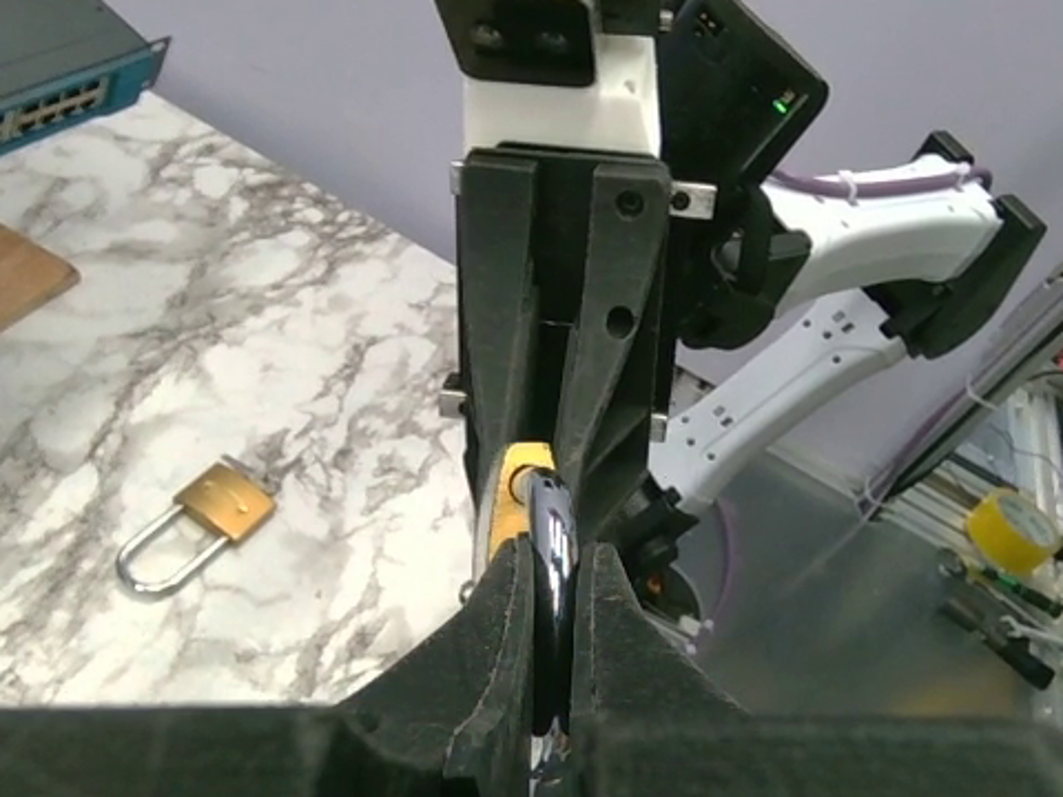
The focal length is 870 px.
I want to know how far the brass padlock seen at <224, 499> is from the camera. The depth is 64.0 centimeters.
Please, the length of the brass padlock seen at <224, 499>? Roughly 11.6 centimeters at its longest.
